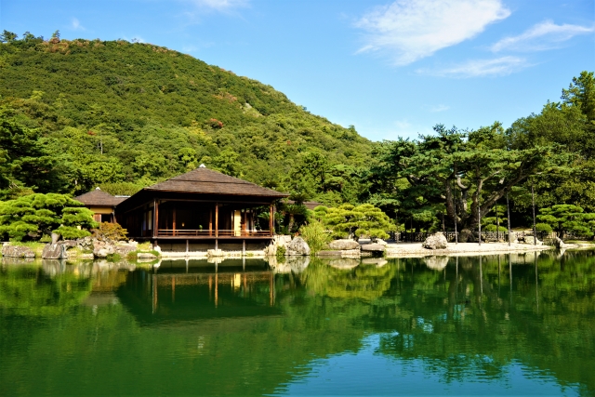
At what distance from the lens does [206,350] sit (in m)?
6.72

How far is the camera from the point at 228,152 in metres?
49.2

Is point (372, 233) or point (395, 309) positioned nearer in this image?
point (395, 309)

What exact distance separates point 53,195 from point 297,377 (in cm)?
2128

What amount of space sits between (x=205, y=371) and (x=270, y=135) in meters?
57.0

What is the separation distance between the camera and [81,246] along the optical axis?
74.3 feet

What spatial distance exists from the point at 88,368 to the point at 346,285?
28.1 feet

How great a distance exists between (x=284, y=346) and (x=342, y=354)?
88cm

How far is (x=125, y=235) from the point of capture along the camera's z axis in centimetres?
2503

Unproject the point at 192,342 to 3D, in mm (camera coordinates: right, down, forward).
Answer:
(-1574, 2168, 7203)

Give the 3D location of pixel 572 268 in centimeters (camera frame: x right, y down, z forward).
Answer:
(1049, 266, 1828)

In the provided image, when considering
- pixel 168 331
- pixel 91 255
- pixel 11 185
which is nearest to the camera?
pixel 168 331

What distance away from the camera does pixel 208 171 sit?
25172 millimetres

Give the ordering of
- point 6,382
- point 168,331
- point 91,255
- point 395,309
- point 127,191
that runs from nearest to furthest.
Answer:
1. point 6,382
2. point 168,331
3. point 395,309
4. point 91,255
5. point 127,191

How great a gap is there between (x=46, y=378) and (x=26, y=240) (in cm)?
2216

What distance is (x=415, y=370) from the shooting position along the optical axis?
6000mm

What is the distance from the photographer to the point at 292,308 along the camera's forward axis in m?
10.0

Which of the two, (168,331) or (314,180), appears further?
(314,180)

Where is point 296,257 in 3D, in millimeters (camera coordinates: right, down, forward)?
(-69, 2898, 23688)

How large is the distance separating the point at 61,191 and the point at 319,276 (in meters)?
25.9

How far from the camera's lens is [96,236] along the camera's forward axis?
23312mm

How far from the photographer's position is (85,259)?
2162cm

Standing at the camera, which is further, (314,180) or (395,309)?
(314,180)
